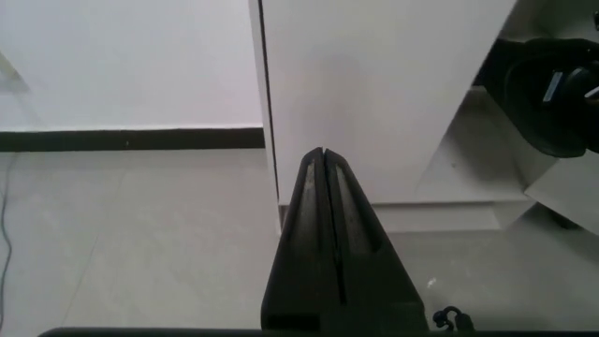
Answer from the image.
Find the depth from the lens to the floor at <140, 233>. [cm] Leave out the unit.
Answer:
50.3
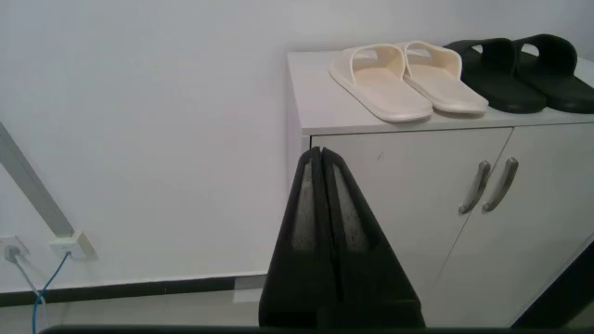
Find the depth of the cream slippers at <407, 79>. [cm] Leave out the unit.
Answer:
30.8
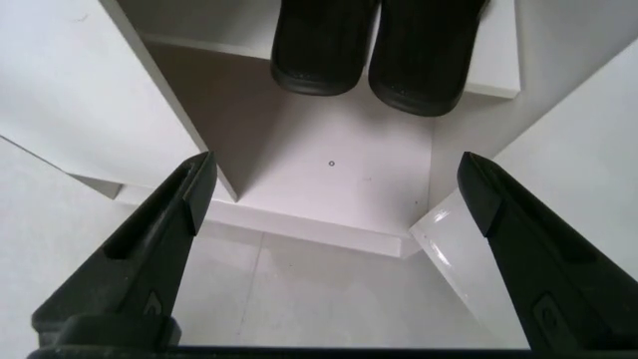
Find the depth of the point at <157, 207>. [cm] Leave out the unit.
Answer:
9.0
